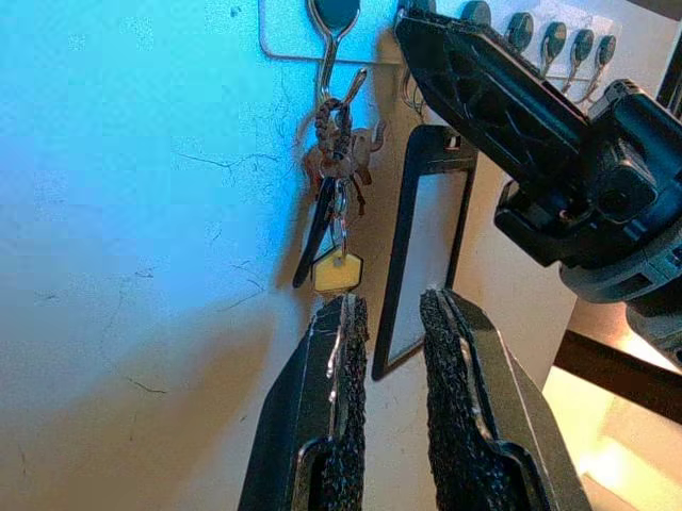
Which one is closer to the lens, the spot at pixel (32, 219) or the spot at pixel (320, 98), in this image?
The spot at pixel (32, 219).
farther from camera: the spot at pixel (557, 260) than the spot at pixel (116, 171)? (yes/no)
Yes.
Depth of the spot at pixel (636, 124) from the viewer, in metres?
About 0.130 m.
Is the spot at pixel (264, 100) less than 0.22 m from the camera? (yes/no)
Yes.
